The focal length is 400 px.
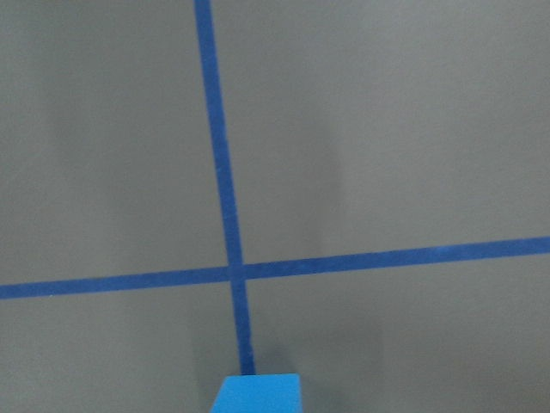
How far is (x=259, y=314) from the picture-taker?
0.27 m

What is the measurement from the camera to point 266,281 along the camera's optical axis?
26.8 cm

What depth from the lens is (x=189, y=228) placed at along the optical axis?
0.887 ft

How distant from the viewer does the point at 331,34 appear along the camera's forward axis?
247 millimetres

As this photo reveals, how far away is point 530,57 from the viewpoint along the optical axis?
0.23 m

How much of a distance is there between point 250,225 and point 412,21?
16.2 cm

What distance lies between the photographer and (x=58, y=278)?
0.29 meters

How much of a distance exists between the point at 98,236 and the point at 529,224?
0.932 ft

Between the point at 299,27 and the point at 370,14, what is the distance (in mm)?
44

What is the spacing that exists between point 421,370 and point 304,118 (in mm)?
182

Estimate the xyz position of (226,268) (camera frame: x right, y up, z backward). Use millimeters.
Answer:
(-33, -43, -270)

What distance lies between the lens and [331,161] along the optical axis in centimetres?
25.4

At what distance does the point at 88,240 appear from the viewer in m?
0.28

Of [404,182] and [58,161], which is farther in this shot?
[58,161]

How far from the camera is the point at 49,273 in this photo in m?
0.29

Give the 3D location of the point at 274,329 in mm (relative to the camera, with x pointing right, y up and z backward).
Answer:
(0, -85, -270)

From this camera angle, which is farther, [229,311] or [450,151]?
[229,311]

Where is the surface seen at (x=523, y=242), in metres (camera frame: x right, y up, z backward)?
(0.154, -0.023, -0.246)

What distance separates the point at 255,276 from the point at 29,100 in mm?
199

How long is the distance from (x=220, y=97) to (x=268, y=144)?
4.4 centimetres

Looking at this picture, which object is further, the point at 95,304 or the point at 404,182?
the point at 95,304
